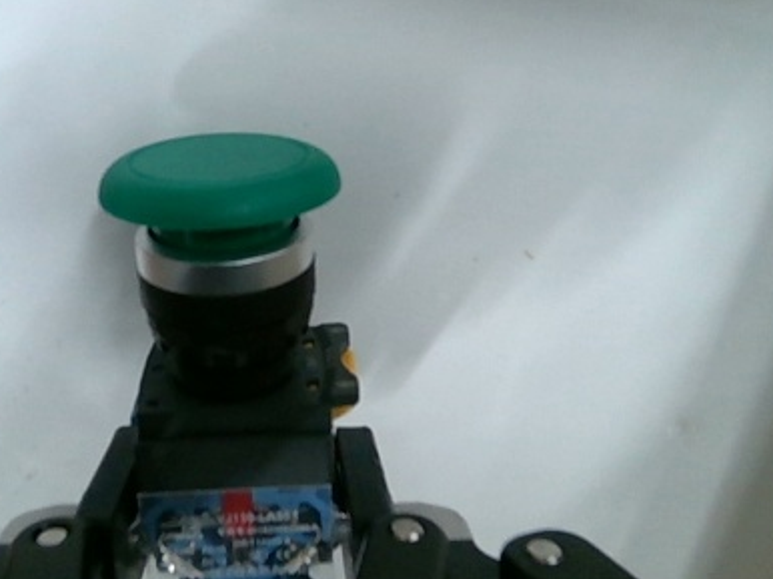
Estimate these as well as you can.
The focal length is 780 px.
Query: How long would the green-capped button be if I held it up to a ruler?
(A) 4.0 cm
(B) 5.6 cm
Result: (A)
